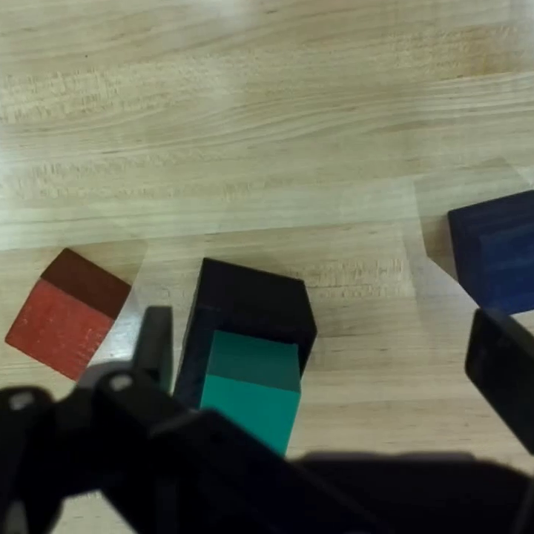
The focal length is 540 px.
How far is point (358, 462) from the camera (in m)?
0.09
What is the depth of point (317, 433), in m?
0.39
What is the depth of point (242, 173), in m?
0.33
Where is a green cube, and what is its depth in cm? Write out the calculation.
Pixel: (257, 397)
Edge pixels: (205, 383), (299, 401)
Span in pixels = √((299 - 205)² + (401 - 383)²) = 96 px
Physical span ≈ 4.3 cm
Depth = focal length · physical span / span in pixels = 540 · 4.3 / 96 = 24.2 cm
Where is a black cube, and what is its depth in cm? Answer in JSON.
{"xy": [255, 297], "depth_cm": 30.8}
